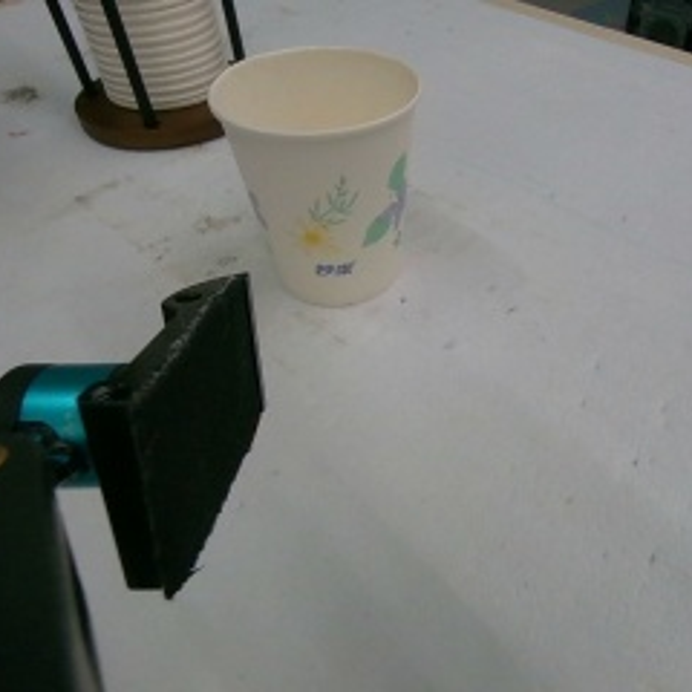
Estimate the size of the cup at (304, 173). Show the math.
True size: about 9.6 cm
Edge pixels: (292, 292), (319, 46)
Size in the image = sqrt((319 - 292)^2 + (292 - 46)^2) = 247 px
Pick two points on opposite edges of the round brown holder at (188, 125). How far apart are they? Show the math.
True size: about 8.4 cm
Edge pixels: (77, 108), (215, 138)
Size in the image = sqrt((215 - 77)^2 + (138 - 108)^2) = 141 px
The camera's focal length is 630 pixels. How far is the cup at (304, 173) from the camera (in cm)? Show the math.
Distance from the camera = focal length * true size / size in the image = 630 * 9.6 / 247 = 24.5 cm
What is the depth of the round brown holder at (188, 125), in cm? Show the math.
Distance from the camera = focal length * true size / size in the image = 630 * 8.4 / 141 = 37.5 cm
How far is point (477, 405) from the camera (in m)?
0.222
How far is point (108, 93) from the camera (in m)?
0.359
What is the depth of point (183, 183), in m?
0.324
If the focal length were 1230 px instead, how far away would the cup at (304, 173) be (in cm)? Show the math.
Distance from the camera = focal length * true size / size in the image = 1230 * 9.6 / 247 = 47.8 cm
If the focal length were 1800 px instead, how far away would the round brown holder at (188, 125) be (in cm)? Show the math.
Distance from the camera = focal length * true size / size in the image = 1800 * 8.4 / 141 = 107.2 cm
